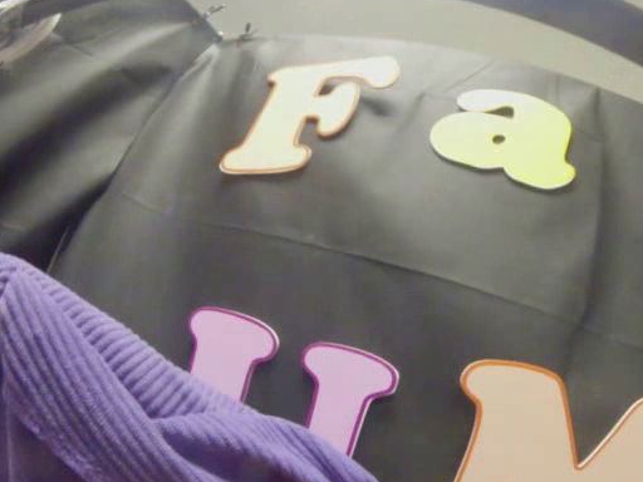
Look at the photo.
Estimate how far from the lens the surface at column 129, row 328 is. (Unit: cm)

Approximately 49.9 cm

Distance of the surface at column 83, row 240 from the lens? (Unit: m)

Approximately 0.597 m

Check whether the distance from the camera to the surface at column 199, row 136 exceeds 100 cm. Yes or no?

No

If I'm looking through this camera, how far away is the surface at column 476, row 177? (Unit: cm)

Approximately 54.0 cm

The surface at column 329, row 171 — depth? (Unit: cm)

Approximately 58.4 cm

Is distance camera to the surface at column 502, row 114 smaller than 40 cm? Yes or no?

No

